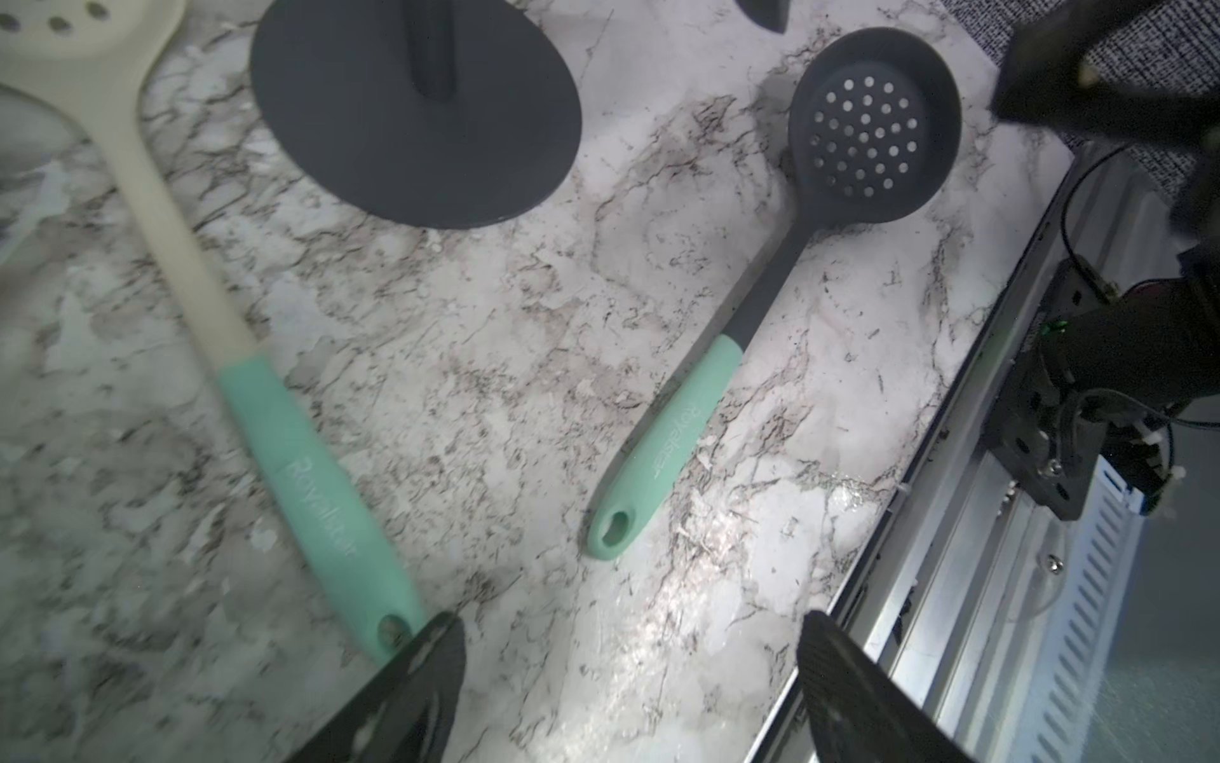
Judging from the image, the mint-green handle at x=641, y=486 is about 4 inches long.
The z-distance from the camera to the mint-green handle at x=641, y=486 is 7 inches.
